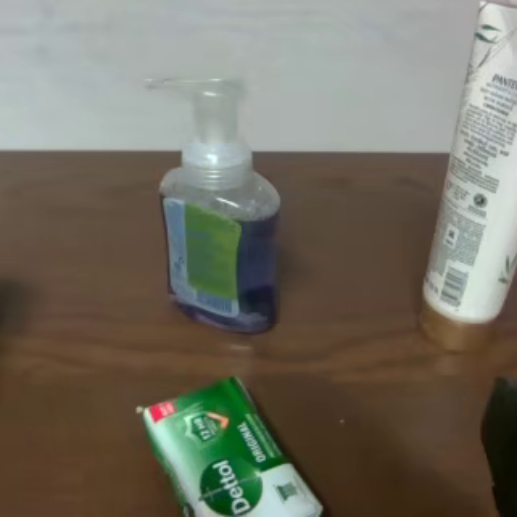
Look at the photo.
Q: If a vertical crop line were drawn between the white tube and the pump bottle at [216, 227], which side, left or right, should you keep to retain the white tube?
A: Right
Q: Does the right side of the frame lie nearer to the white tube than the left side does?
A: Yes
Q: In a Cartesian frame with y pointing up over the image, would subtracting the y of the pump bottle at [216, 227] from the y of the green soap bar give a negative or positive number?
A: Negative
